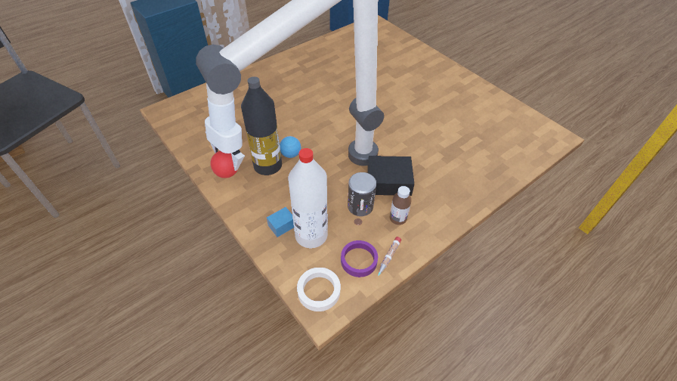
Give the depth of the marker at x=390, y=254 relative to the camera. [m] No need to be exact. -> 1.08 m
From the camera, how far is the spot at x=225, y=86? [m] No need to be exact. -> 0.86 m
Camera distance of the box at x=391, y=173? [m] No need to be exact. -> 1.21 m
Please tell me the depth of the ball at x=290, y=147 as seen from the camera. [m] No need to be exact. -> 1.27 m
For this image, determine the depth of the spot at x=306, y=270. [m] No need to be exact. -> 1.07 m
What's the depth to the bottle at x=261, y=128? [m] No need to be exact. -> 1.13 m
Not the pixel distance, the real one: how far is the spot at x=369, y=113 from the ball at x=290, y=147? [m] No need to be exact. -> 0.27 m
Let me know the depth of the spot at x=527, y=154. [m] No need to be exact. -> 1.34 m
